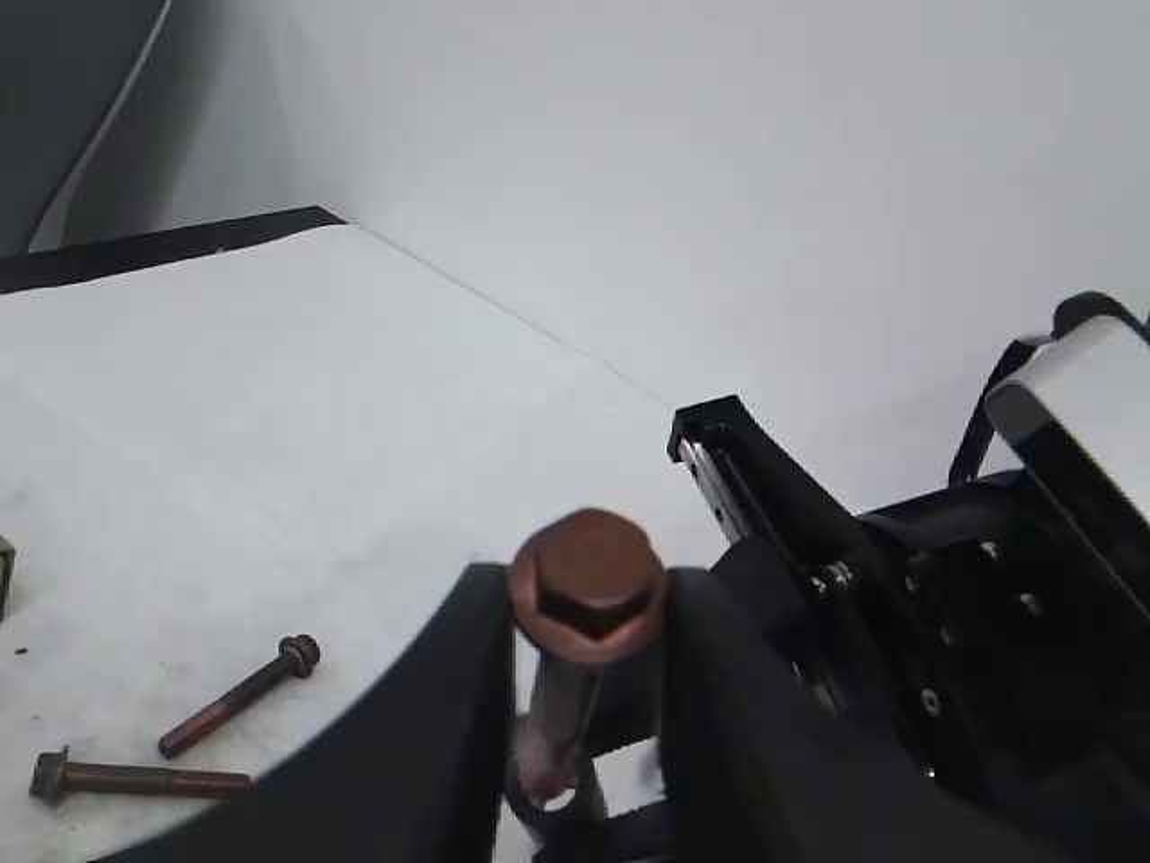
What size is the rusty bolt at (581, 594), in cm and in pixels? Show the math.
True span ≈ 1.8 cm
Opposite edges: (519, 625), (656, 557)
Span in pixels = √((656 − 519)² + (625 − 557)²) = 153 px
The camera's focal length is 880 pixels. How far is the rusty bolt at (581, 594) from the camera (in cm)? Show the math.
Distance = focal length × true span ÷ span in pixels = 880 × 1.8 ÷ 153 = 10.4 cm
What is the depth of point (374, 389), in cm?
61.6
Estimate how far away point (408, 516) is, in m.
0.516
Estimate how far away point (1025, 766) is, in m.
0.167
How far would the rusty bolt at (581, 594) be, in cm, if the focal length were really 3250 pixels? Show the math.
Distance = focal length × true span ÷ span in pixels = 3250 × 1.8 ÷ 153 = 38.2 cm
